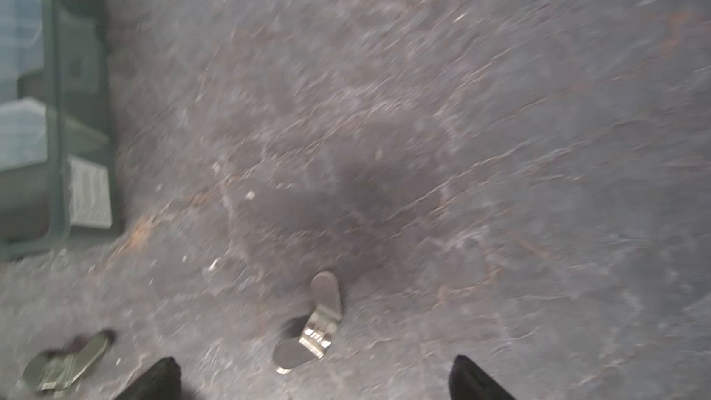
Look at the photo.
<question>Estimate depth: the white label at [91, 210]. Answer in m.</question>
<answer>Around 0.161 m</answer>
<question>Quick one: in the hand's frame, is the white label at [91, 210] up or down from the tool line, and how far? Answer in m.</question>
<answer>Up by 0.017 m</answer>
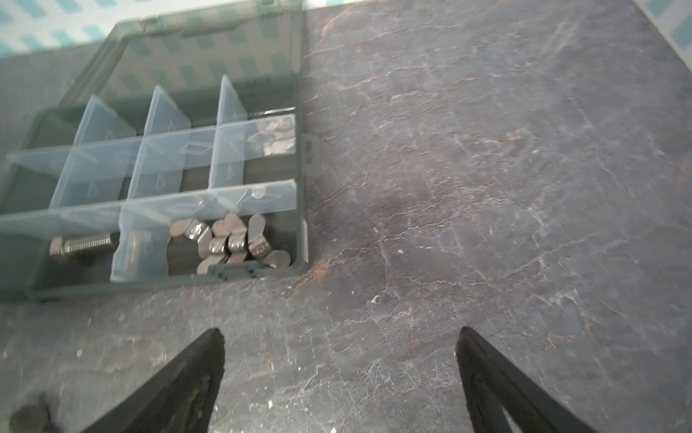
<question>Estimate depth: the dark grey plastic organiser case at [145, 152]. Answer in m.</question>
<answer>Around 0.228 m</answer>
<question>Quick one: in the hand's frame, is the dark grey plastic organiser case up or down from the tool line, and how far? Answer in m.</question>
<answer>Up by 0.028 m</answer>
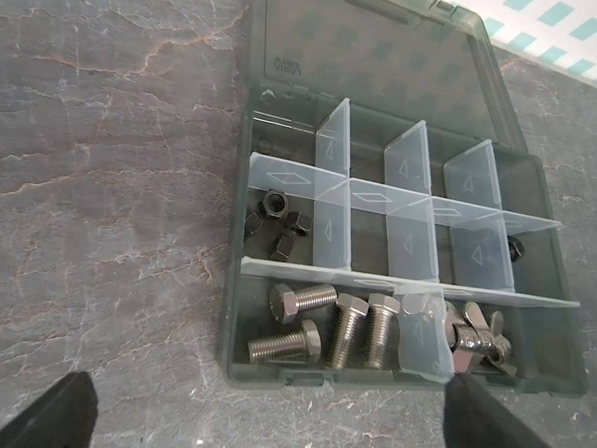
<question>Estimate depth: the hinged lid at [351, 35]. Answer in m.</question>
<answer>Around 0.377 m</answer>
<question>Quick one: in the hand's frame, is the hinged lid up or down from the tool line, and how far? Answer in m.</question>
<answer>Up by 0.061 m</answer>
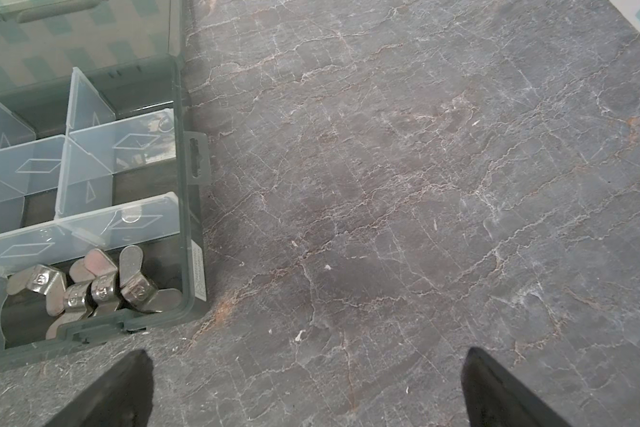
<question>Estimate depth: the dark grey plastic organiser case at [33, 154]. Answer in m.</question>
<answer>Around 0.230 m</answer>
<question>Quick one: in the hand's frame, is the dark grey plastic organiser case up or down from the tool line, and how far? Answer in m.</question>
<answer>Up by 0.004 m</answer>
